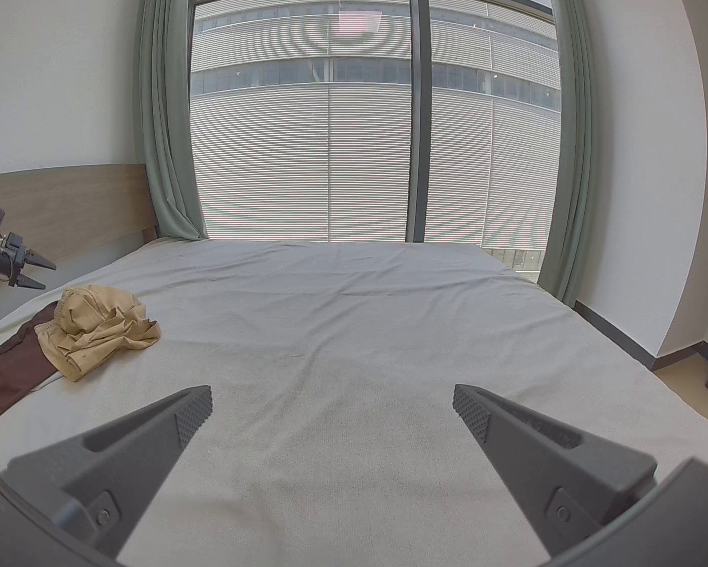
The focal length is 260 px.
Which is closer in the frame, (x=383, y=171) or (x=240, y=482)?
(x=240, y=482)

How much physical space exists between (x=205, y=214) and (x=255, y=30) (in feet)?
3.88

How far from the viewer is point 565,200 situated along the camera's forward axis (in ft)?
4.22

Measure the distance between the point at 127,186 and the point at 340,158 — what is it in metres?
1.24

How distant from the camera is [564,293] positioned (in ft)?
4.80

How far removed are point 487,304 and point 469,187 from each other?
92.4cm

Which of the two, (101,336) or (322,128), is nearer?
(101,336)

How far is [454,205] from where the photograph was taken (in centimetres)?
144.6

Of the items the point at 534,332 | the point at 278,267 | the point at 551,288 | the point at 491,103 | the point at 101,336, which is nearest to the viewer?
the point at 101,336

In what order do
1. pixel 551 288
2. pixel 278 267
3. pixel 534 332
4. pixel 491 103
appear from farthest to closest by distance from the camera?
pixel 551 288 → pixel 491 103 → pixel 278 267 → pixel 534 332

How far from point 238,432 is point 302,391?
0.13 m

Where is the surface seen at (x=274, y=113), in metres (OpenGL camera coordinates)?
(-0.448, 0.967, -1.258)

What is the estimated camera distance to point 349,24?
3.574 ft

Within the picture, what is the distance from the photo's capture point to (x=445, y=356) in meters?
0.55

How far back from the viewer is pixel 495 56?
1.11 metres

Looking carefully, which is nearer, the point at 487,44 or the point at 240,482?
the point at 240,482

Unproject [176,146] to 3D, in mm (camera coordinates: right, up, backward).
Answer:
(-994, 755, -1136)

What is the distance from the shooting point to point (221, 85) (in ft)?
3.76

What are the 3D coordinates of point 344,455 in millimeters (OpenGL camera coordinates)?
(-10, -244, -336)

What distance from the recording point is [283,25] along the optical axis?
105.1 cm

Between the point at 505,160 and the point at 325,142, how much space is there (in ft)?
3.57

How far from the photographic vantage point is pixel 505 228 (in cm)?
150.6

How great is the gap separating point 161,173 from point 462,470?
1.74 meters
